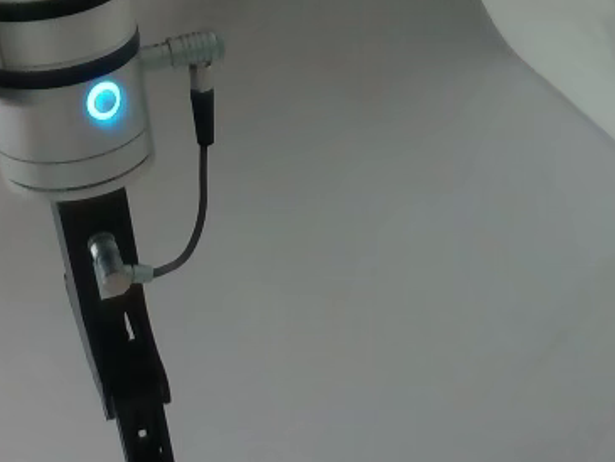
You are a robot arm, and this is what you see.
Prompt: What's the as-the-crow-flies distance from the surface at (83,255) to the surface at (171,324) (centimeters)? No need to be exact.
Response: 46cm

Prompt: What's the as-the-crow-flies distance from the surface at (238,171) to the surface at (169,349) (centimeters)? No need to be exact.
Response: 18cm

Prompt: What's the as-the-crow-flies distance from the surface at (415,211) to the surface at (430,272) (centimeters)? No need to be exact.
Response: 6cm

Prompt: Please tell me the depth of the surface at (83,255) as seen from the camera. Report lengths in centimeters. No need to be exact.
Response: 38cm

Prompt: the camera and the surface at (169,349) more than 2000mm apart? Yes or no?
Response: no

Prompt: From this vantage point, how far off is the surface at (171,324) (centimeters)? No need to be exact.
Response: 83cm

